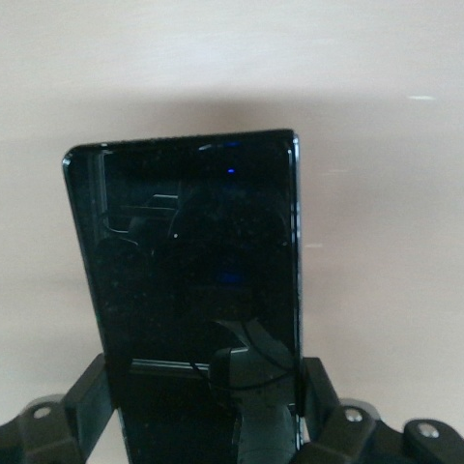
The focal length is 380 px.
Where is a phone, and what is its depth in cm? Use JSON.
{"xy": [187, 219], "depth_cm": 11.4}
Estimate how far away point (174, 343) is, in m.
0.127
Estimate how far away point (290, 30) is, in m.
0.170
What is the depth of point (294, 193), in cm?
11.0
